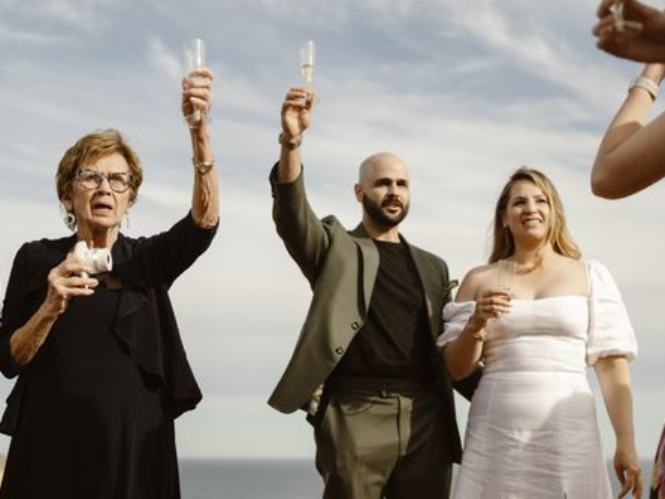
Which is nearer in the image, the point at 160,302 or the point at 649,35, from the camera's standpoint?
the point at 649,35

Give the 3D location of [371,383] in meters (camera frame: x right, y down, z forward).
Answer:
(0.21, 0.71, 6.06)

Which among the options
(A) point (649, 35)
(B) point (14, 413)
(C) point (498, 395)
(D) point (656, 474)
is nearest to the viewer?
(A) point (649, 35)

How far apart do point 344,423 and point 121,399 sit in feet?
5.36

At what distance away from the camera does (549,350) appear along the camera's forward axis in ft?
19.3

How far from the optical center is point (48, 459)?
180 inches

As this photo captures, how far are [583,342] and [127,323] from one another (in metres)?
2.49

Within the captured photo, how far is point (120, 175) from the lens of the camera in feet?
16.6

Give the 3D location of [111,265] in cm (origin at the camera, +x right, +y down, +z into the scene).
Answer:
(-96, 7, 489)

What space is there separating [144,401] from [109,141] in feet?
4.01

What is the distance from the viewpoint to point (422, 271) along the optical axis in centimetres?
642

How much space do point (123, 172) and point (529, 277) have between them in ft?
7.60

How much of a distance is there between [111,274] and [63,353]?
429 millimetres

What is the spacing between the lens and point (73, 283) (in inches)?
177

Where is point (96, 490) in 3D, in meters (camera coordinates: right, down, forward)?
(-0.96, 0.98, 4.57)

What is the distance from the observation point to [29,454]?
4607 mm

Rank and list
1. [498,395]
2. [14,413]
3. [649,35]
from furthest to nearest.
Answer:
[498,395]
[14,413]
[649,35]

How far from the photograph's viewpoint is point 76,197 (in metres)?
5.07

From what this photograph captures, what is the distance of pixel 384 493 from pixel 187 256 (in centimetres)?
190

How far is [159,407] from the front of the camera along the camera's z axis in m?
4.79

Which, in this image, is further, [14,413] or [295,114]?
[295,114]

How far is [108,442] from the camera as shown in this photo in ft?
15.1

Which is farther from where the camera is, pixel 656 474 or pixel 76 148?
pixel 76 148
